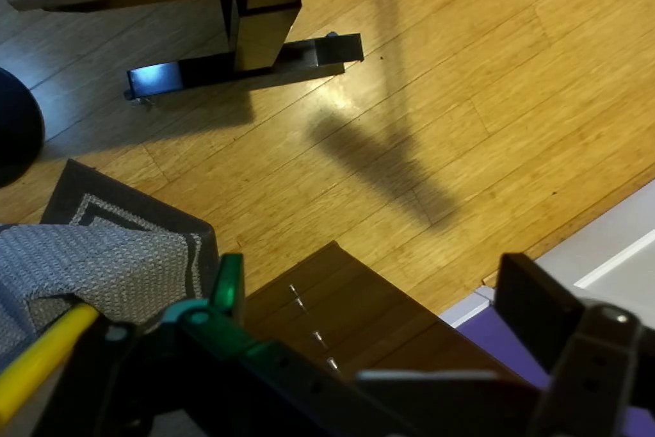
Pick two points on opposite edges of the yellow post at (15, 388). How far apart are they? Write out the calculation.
Real size: about 5.9 cm
Edges: (2, 373), (26, 399)
Size in pixels = sqrt((26 - 2)^2 + (399 - 373)^2) = 35 px
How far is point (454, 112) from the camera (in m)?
1.451
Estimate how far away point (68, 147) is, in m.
1.347
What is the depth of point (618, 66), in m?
1.487
